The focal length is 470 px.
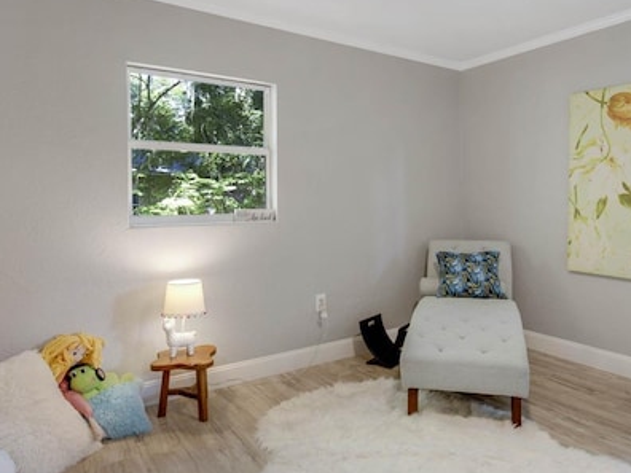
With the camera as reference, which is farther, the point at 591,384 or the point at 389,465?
the point at 591,384

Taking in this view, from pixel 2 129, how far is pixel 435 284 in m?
2.77

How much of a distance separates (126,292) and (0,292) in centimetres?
56

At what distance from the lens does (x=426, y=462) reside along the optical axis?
6.97 feet

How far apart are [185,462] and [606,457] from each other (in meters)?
1.92

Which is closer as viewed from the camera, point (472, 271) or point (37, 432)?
point (37, 432)

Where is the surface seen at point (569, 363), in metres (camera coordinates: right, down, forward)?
(1.83, 0.92, 3.24)

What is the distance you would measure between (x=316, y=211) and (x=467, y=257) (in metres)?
1.18

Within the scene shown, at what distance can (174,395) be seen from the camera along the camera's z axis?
9.88 ft

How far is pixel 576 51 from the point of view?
10.3 feet

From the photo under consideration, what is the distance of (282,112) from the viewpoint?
3.32 metres

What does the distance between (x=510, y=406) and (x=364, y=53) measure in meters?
2.70

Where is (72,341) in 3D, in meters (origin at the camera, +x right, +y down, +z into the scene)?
(-1.23, 0.54, 2.69)

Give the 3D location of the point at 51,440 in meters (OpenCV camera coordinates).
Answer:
(-1.14, 0.89, 2.33)

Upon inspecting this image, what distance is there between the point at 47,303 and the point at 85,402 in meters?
0.56

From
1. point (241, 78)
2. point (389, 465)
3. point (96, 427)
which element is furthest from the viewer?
point (241, 78)

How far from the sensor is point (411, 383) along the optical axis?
2.56 metres

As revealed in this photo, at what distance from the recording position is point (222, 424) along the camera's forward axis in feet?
8.81

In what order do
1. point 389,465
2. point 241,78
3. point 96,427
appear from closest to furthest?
point 389,465
point 96,427
point 241,78

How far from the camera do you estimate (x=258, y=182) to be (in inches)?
133

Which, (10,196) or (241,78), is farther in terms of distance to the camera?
(241,78)

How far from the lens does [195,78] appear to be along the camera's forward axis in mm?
3104

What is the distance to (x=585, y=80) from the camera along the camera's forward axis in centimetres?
309
